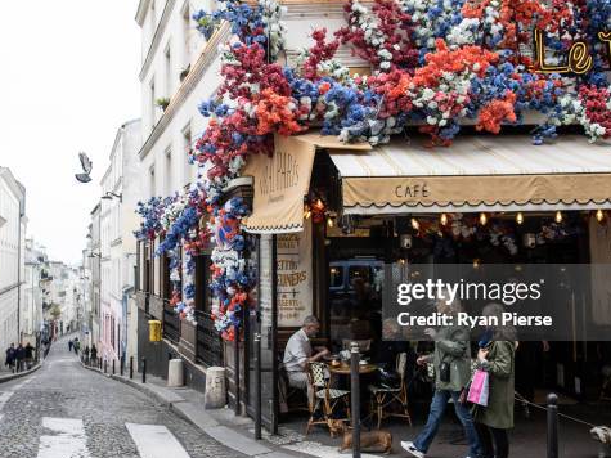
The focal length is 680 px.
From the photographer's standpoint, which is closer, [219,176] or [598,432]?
[598,432]

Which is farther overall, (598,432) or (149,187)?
(149,187)

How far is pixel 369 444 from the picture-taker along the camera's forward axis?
7649 millimetres

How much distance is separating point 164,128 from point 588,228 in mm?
12573

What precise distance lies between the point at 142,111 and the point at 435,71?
18694 mm

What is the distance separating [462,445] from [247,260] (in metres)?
3.93

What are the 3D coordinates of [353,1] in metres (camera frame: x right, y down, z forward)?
(0.66, -3.17, 9.47)

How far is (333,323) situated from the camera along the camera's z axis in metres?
10.4

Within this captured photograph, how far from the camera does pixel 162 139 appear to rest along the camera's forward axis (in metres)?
20.2

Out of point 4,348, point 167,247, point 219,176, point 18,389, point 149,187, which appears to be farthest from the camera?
point 4,348

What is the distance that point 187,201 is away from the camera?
12.6 meters

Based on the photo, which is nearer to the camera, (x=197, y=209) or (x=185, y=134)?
(x=197, y=209)

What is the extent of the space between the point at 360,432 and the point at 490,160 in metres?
3.52

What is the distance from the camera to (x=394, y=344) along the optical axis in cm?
1029

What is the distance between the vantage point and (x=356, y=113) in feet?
28.0

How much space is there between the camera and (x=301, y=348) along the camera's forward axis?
8.98 m

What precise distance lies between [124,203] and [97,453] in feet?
90.6

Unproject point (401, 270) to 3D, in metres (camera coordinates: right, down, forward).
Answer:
(1.55, 0.67, 11.03)

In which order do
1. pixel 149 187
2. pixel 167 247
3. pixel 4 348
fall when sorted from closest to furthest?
pixel 167 247, pixel 149 187, pixel 4 348

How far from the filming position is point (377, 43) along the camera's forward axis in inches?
363

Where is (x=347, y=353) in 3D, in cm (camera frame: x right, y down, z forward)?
(56, 163, 906)

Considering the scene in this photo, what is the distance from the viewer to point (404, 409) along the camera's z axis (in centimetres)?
904

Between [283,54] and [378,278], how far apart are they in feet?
12.7
